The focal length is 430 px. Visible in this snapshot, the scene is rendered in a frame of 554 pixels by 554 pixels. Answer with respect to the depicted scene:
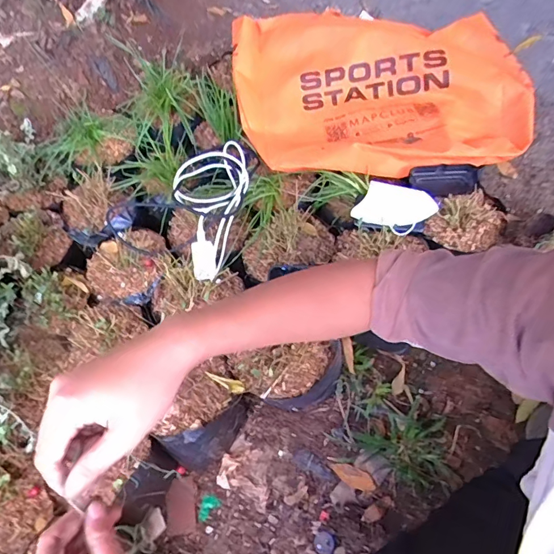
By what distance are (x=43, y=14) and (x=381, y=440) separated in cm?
128.3

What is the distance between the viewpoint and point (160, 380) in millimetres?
290

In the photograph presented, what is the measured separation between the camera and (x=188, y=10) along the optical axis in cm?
128.3

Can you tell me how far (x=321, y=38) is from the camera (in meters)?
0.78

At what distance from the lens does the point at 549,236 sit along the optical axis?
0.83 metres

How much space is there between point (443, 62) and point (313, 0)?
0.89m

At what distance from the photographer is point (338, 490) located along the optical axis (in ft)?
2.25

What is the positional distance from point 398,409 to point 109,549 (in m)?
0.55

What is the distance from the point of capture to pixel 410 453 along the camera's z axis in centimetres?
68.2

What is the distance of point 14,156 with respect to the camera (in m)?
0.77

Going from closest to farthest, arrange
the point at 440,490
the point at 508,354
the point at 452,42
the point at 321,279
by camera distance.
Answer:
the point at 508,354 → the point at 321,279 → the point at 440,490 → the point at 452,42

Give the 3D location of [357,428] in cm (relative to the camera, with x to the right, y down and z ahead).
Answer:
(13.0, 24.8, 71.9)

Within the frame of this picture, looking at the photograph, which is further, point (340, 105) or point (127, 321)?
point (340, 105)

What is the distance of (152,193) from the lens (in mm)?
803

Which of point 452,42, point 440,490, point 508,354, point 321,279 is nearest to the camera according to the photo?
point 508,354

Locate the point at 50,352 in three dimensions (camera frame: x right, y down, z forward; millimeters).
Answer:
(-369, 123, 683)

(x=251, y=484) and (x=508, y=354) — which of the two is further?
(x=251, y=484)

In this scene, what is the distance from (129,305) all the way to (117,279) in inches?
2.11

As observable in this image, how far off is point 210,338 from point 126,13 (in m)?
1.19

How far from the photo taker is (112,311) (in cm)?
70.5

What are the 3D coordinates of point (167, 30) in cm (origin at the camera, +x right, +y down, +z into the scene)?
(-30.4, -68.2, 117.8)

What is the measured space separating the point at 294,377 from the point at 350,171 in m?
0.35
